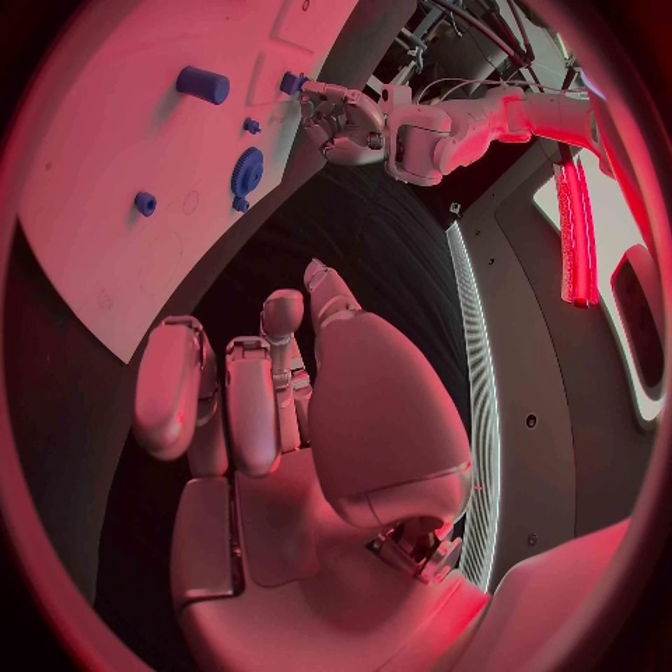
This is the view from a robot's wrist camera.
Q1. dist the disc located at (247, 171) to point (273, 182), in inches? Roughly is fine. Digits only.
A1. 6

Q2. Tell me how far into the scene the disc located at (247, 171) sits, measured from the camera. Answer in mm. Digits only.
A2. 207

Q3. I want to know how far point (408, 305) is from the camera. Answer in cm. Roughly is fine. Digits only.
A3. 127

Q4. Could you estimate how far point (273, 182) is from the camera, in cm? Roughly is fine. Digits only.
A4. 34

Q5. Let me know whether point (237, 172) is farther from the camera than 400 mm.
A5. nope

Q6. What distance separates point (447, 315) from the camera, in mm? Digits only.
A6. 1637

